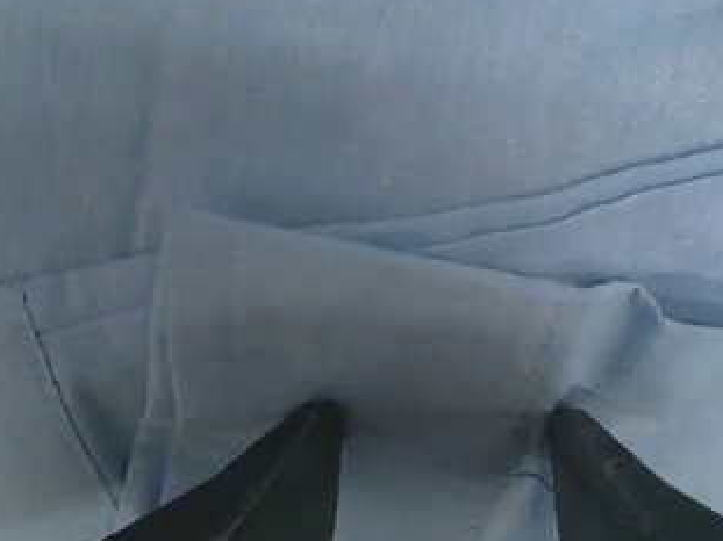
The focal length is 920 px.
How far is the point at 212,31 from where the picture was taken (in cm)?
11.5

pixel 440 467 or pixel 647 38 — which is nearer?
pixel 647 38

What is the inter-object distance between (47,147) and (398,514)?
3.07 inches

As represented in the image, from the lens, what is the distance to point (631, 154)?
11.7 centimetres

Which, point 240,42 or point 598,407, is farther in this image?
point 598,407

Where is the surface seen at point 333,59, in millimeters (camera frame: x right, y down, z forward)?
(-3, -26, 116)

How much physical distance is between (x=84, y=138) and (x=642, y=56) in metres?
0.07

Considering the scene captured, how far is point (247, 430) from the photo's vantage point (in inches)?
5.43

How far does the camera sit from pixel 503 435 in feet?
0.46

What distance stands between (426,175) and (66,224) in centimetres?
4.8

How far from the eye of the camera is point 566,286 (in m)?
0.12

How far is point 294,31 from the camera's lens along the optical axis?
0.376ft

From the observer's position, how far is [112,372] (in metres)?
0.13

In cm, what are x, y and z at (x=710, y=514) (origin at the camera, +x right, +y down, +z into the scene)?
(3.7, 2.6, 9.2)

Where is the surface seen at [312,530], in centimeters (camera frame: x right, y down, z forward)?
(-0.6, 3.4, 11.8)

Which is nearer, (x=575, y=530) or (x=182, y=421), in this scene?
(x=575, y=530)

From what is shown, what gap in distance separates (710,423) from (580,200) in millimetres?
45

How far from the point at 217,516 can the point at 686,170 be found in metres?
0.07

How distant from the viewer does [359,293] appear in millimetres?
127

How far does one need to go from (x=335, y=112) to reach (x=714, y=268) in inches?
2.24

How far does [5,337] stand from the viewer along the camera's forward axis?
13.2cm
